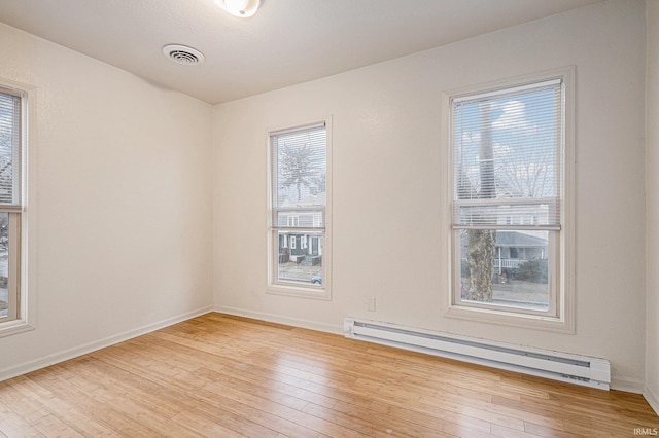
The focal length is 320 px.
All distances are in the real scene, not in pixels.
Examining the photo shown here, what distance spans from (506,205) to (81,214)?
11.9ft

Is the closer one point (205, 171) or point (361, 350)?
point (361, 350)

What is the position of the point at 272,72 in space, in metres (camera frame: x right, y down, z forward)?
(-0.58, -1.49, 3.29)

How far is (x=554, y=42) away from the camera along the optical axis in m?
2.42

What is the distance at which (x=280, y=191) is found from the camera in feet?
12.5

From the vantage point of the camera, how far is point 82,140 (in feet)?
9.45

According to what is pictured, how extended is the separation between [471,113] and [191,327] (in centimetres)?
354

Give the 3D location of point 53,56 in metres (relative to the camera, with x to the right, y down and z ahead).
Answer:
(-2.29, -1.35, 2.69)

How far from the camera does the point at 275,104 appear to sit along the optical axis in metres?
3.73

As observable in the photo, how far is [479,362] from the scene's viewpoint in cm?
263

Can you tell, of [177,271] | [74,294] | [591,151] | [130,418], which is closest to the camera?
[130,418]

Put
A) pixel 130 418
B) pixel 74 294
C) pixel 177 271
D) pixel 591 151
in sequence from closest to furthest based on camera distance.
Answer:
1. pixel 130 418
2. pixel 591 151
3. pixel 74 294
4. pixel 177 271

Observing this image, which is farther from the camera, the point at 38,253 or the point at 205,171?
the point at 205,171

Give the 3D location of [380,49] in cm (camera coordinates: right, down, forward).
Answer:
(45, -150, 288)

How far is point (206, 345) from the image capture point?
3057 millimetres

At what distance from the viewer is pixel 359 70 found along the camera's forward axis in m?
3.22

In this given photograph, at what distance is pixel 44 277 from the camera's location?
8.69ft

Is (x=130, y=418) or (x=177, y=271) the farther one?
(x=177, y=271)

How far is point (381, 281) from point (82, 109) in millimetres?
3130

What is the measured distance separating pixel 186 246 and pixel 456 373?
123 inches

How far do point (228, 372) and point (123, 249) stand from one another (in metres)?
1.67

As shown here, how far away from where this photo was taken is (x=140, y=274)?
336 cm

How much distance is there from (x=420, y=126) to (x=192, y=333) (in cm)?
306
